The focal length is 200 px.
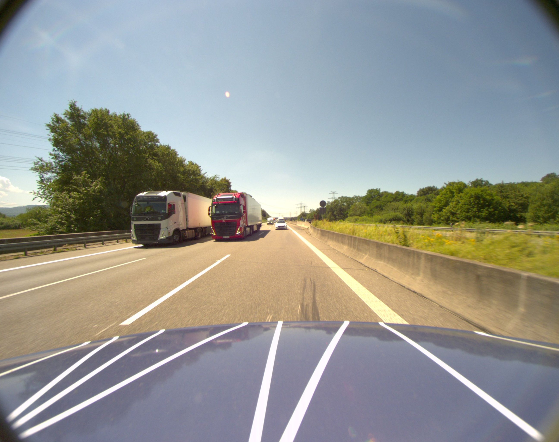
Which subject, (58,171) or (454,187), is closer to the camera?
(58,171)

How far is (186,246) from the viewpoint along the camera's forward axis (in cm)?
1390

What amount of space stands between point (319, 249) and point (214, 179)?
6230 cm

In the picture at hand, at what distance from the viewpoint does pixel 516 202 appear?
136 feet

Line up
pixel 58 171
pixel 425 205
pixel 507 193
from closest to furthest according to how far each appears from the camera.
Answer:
pixel 58 171 < pixel 507 193 < pixel 425 205

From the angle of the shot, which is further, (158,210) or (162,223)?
(158,210)

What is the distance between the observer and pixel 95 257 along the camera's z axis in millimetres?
10292

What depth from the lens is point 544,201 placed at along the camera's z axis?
29598 mm

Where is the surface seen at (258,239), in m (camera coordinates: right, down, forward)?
(-1.83, 1.38, 16.45)

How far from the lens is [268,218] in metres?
77.9

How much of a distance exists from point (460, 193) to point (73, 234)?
66.6 meters

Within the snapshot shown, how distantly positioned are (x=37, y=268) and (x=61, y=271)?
220cm

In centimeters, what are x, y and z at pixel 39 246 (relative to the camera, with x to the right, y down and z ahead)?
(-1316, 124, 1069)

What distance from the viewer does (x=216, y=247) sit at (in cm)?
1275

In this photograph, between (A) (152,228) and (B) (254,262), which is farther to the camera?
(A) (152,228)

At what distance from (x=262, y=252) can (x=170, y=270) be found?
4.35 metres

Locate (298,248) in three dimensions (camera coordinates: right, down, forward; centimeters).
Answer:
(100, 142, 1092)

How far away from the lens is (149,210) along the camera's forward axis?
1401 cm

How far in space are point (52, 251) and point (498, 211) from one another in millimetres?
61030

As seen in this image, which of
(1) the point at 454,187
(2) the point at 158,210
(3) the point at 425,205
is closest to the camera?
(2) the point at 158,210

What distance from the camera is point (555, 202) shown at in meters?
29.3

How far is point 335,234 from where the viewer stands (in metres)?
10.6

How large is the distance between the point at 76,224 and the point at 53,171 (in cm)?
920
